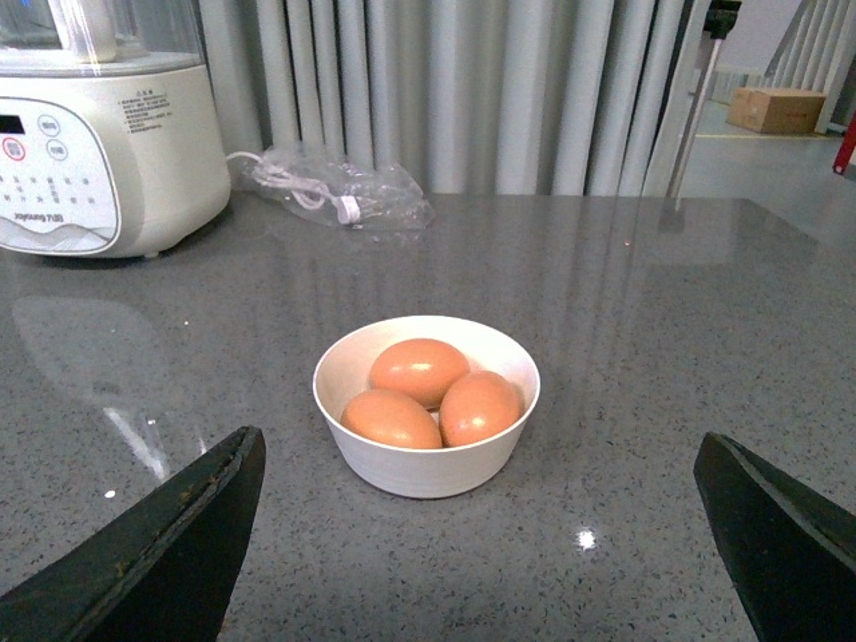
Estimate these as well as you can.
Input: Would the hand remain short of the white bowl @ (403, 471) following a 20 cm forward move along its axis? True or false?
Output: False
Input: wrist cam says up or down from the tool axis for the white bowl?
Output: Down
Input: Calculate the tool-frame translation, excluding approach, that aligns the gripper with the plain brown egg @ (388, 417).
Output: Left: 2.8 cm / down: 9.7 cm
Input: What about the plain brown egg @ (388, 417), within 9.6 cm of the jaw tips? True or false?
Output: False
